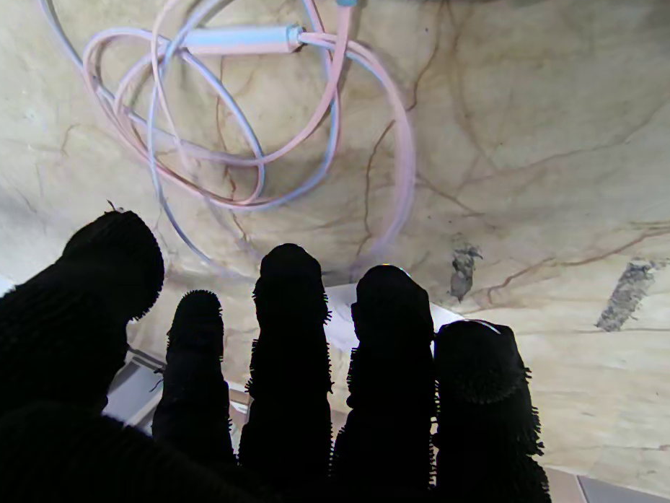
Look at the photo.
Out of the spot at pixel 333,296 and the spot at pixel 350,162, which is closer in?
The spot at pixel 350,162
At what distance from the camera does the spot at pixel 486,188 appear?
5.0 in
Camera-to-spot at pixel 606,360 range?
7.5 in
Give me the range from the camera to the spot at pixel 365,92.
4.4 in
